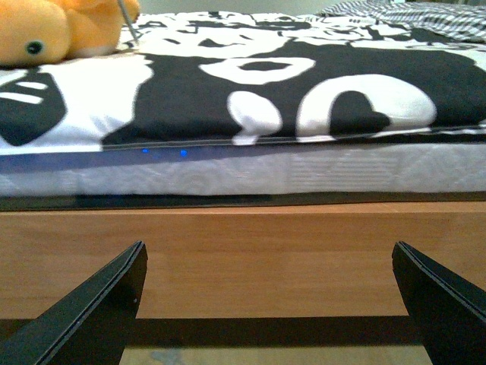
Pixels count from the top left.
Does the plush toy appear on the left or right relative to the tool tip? left
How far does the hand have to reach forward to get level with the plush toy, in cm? 24.7
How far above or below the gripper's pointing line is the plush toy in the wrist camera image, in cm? 5.3 up
